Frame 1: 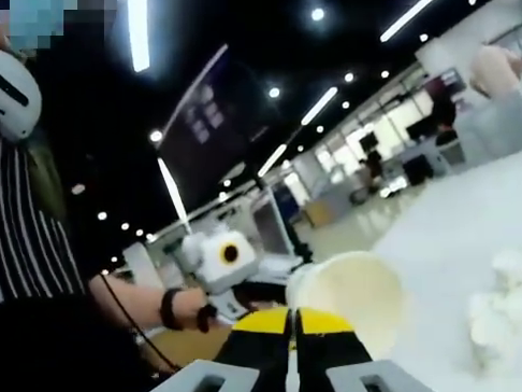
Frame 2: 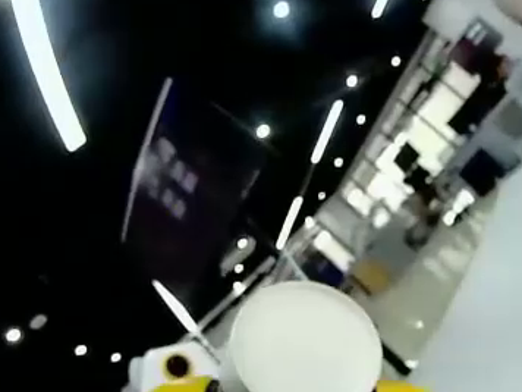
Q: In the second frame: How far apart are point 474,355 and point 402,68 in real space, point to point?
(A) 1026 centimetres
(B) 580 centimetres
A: B
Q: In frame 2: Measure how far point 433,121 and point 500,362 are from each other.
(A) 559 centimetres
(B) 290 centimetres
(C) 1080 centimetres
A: A
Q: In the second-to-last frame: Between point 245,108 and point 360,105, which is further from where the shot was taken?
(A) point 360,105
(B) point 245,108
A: A
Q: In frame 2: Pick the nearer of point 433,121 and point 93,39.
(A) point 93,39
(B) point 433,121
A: A
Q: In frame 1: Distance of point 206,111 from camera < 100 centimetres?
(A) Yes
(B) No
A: A
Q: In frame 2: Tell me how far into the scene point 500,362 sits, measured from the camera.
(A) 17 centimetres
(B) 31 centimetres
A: B
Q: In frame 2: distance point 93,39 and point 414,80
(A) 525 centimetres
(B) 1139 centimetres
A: A
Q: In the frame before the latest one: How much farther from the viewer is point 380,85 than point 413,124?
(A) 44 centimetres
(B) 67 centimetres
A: B
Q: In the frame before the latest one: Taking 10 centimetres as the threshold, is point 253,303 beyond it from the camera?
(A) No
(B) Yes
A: B
